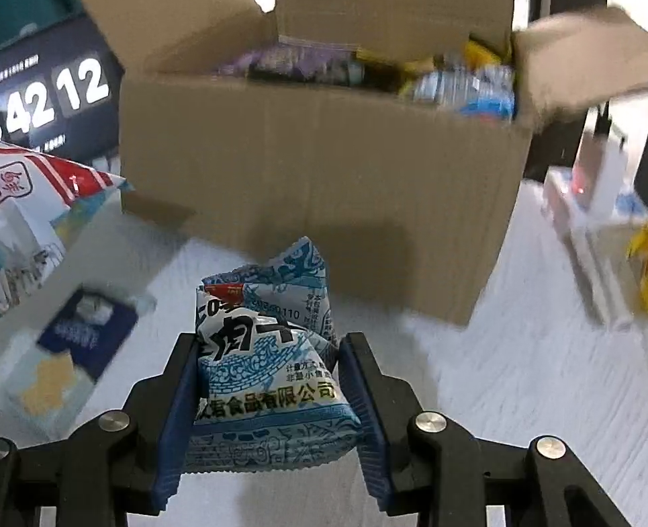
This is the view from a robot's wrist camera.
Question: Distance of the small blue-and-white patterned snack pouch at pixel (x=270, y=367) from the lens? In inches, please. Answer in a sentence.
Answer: It's 3.9 inches away.

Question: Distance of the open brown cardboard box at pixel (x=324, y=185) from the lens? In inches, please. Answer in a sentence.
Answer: It's 9.0 inches away.

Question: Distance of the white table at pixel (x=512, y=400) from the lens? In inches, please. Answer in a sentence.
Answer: It's 8.6 inches away.

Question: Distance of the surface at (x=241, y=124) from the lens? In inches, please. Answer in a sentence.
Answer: It's 9.0 inches away.

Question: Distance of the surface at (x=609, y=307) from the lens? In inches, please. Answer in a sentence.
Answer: It's 9.5 inches away.

